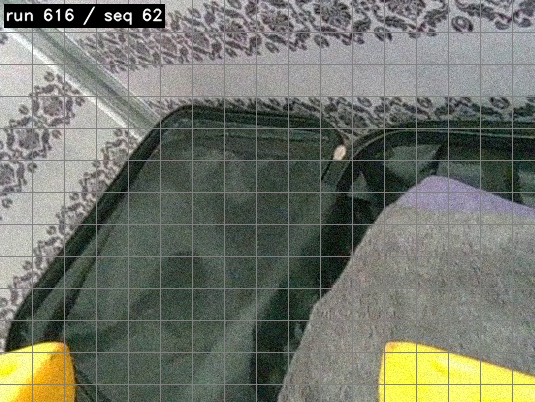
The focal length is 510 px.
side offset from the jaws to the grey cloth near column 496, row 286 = 13.9 centimetres right
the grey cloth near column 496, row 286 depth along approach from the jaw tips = 13.8 centimetres
